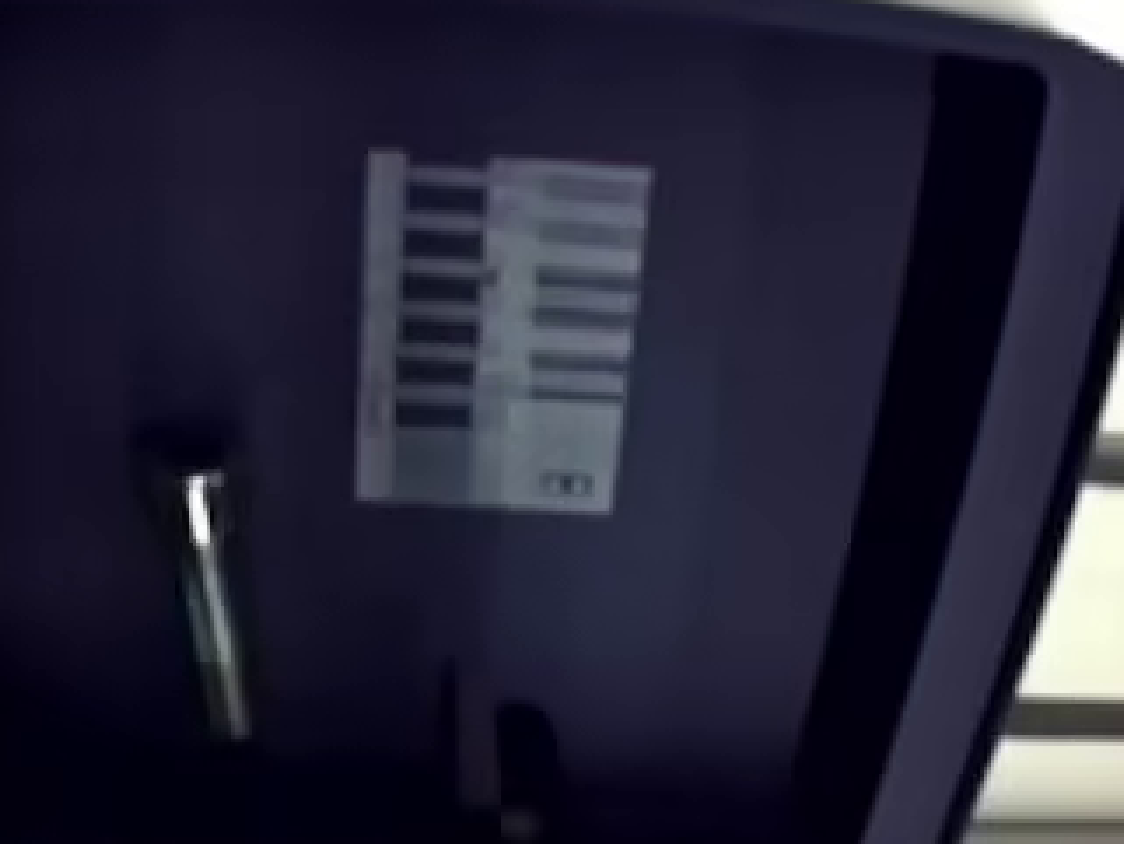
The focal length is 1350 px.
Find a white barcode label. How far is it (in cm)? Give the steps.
Pixel: (509, 232)
Endpoints: (362, 325), (634, 340)
Span in pixels = √((634 - 362)² + (340 - 325)²) = 272 px
Actual span ≈ 3.6 cm
Distance from the camera = focal length × actual span / span in pixels = 1350 × 3.6 / 272 = 17.9 cm
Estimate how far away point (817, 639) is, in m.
0.20
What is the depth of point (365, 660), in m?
0.20
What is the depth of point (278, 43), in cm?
15.6
